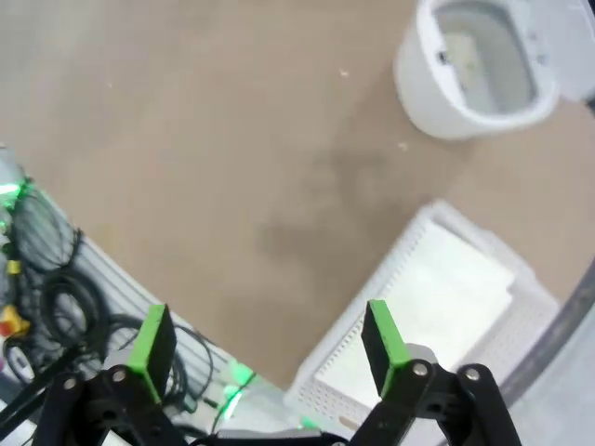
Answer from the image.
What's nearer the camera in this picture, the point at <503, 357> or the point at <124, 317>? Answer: The point at <503, 357> sits closer.
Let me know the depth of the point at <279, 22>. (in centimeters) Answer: 36.3 cm or so.
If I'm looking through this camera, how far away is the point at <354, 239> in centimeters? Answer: It's about 40.1 cm away.
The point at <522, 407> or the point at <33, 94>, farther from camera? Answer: The point at <522, 407> is farther.
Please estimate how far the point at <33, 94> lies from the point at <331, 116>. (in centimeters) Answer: Roughly 50.1 cm in a straight line.
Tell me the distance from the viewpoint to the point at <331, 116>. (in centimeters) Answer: 37.9 cm or so.
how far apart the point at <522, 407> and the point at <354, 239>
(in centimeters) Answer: Somewhere around 149.9 cm.
